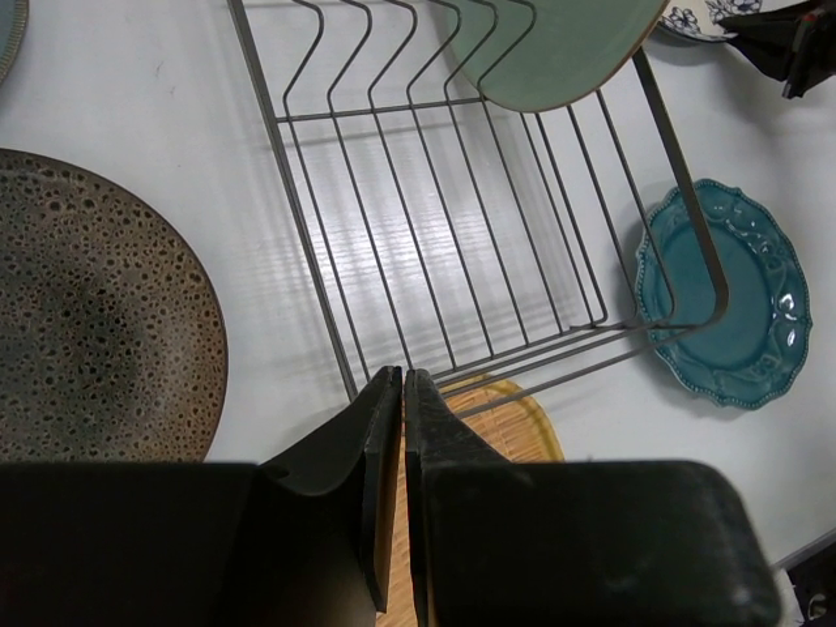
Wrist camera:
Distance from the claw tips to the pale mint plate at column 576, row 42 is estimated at 275 mm.
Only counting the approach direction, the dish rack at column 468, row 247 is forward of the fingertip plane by 207 mm.
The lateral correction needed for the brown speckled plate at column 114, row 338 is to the left.
